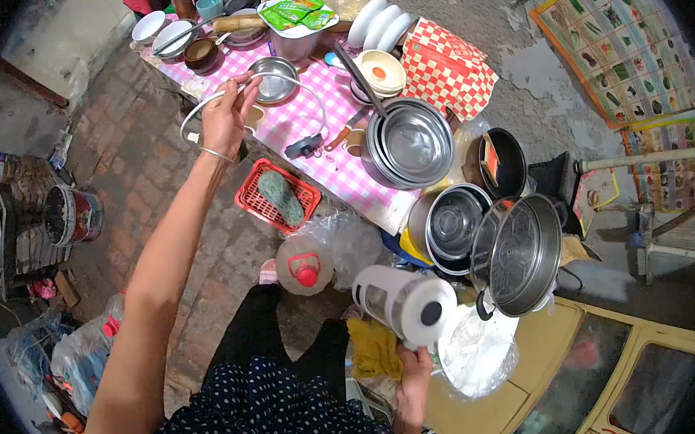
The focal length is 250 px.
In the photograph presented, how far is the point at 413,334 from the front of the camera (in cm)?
31.2

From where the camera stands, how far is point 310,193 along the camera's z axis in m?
1.12

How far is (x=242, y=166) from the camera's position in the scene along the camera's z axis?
1133 millimetres

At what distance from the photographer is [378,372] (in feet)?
1.12

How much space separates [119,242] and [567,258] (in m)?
2.10

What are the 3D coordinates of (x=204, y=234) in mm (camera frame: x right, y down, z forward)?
(-724, 86, 1126)

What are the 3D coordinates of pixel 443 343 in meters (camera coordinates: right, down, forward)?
(0.279, 0.367, 0.623)

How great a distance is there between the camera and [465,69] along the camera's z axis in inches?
20.40

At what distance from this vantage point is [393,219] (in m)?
0.71

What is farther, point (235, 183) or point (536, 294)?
point (235, 183)

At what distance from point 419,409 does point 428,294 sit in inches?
8.02

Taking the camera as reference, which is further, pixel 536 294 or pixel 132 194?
pixel 132 194

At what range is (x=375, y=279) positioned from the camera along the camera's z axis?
420mm

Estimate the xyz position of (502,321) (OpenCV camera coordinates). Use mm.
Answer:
(574, 385, 740)

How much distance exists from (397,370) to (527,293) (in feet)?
1.97

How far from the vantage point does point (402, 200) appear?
726mm

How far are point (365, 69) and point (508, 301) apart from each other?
31.43 inches

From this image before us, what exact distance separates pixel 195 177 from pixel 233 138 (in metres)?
0.08

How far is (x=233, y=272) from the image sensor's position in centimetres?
114.4

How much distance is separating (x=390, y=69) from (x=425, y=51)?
0.11 metres
